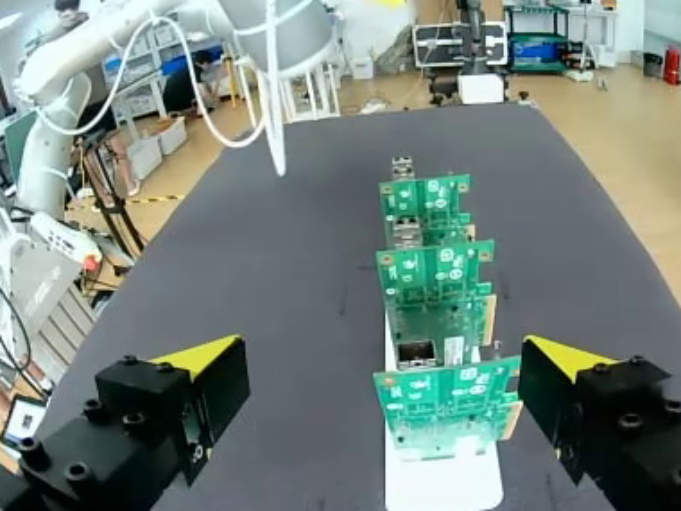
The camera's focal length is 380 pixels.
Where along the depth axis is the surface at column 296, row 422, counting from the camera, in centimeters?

28.8 centimeters.

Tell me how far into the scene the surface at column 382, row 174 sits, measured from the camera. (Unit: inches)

22.6 inches.

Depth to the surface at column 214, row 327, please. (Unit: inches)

15.4 inches.

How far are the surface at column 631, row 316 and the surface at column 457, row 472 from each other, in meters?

0.218 meters.

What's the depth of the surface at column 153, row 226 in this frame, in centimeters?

221.2 centimeters.

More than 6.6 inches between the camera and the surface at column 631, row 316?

Yes.

